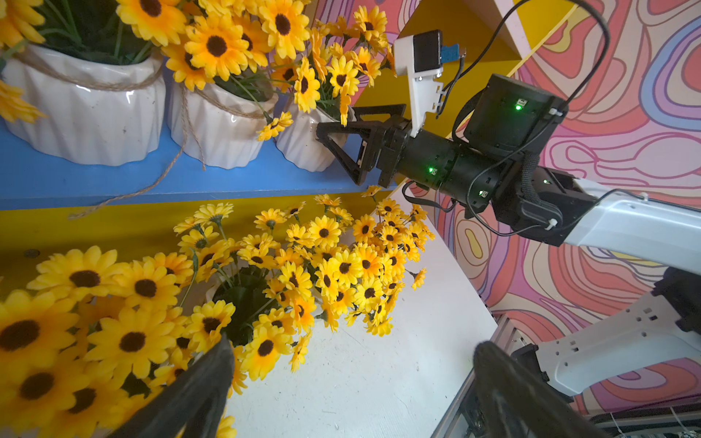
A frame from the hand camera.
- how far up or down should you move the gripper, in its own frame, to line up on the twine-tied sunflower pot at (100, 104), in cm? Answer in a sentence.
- The up/down offset of the twine-tied sunflower pot at (100, 104) from the tool axis, in the gripper's frame, is 7.7 cm up.
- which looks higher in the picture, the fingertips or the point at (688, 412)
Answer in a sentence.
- The fingertips are higher in the picture.
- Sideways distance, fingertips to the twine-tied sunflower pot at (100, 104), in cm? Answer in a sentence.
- The off-center distance of the twine-tied sunflower pot at (100, 104) from the gripper centerline is 16.5 cm to the left.
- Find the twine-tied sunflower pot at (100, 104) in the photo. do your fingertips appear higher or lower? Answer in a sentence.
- In the photo, the fingertips appear lower than the twine-tied sunflower pot at (100, 104).
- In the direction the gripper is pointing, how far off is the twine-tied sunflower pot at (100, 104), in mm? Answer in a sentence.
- Projected onto the approach axis, the distance from the fingertips to the twine-tied sunflower pot at (100, 104) comes to 112 mm.
